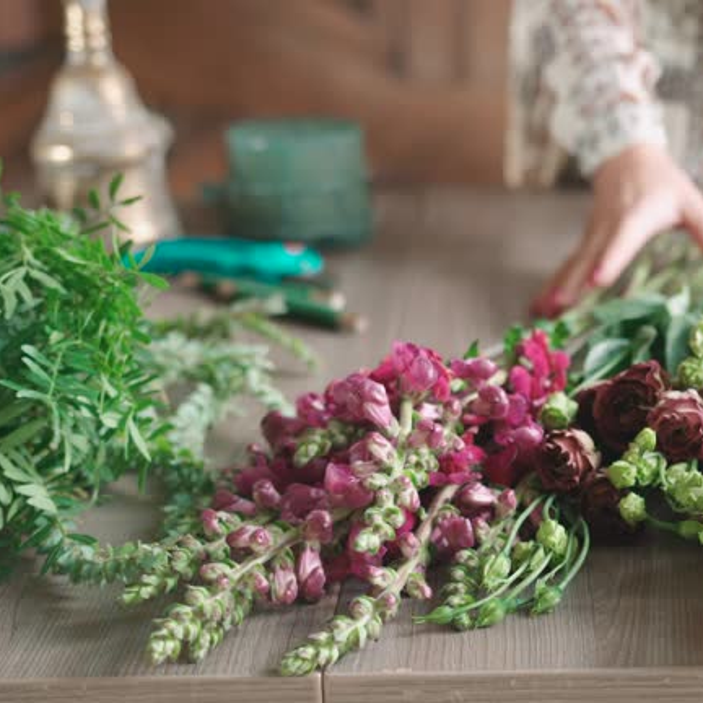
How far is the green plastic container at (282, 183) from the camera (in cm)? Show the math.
Edge pixels: (213, 188), (370, 188)
Actual size ≈ 16.8 cm
Apparent size = 370 - 213 = 157 px
Focal length ≈ 1200 px
Distance = focal length · actual size / apparent size = 1200 · 16.8 / 157 = 128.4 cm
